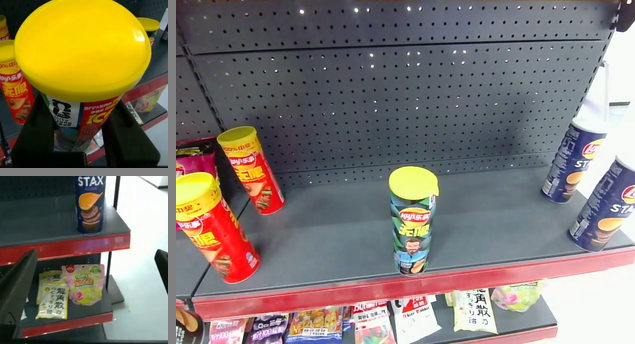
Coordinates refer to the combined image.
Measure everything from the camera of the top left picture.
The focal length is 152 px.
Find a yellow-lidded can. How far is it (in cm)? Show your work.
Location: (83, 51)
Endpoints: (37, 88), (148, 40)
Size in the image = √((148 − 37)² + (88 − 40)²) = 121 px
Actual size ≈ 5.0 cm
Distance from the camera = focal length × actual size / size in the image = 152 × 5.0 / 121 = 6.3 cm
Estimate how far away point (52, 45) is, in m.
0.061
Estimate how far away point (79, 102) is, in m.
0.061
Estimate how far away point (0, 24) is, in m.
0.393
